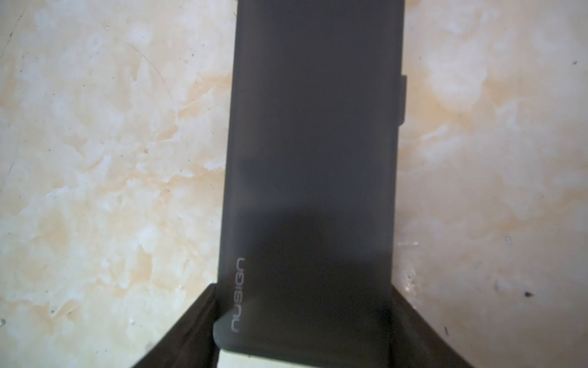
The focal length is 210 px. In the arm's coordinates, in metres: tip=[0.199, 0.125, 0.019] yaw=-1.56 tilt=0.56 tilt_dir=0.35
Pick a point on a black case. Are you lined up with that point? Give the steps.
Black case: at (315, 159)
Going straight down, the gripper lands at: (301, 286)
Error right in the image: about 0.010 m
Error up in the image: about 0.059 m
Image right, in the arm's axes = (cos(yaw), sin(yaw)) = (cos(-1.56), sin(-1.56)) = (0.011, -1.000)
Image up, in the arm's axes = (-sin(yaw), cos(yaw)) = (1.000, 0.011)
Move = error right * image right + error up * image up = 0.010 * (0.011, -1.000) + 0.059 * (1.000, 0.011) = (0.059, -0.009) m
Target = tip + move = (0.199, 0.125) + (0.059, -0.009) = (0.258, 0.116) m
Distance to move = sqrt(0.059^2 + (-0.009)^2) = 0.060 m
Lined up (within 0.02 m)? 0.060 >= 0.02, so no
